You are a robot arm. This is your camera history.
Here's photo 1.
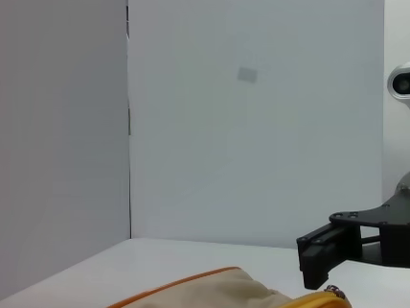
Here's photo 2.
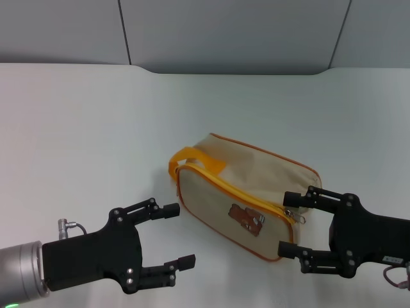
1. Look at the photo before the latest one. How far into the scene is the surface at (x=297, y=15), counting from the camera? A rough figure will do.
Its depth is about 86 centimeters.
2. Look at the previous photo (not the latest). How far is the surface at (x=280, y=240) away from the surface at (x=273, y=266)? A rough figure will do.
~11 centimeters
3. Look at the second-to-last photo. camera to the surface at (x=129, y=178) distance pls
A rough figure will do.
97 centimeters or so.
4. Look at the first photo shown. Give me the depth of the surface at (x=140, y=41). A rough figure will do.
I'd say 94 centimeters.
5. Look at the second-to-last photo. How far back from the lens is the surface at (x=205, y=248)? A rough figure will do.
91 centimeters.
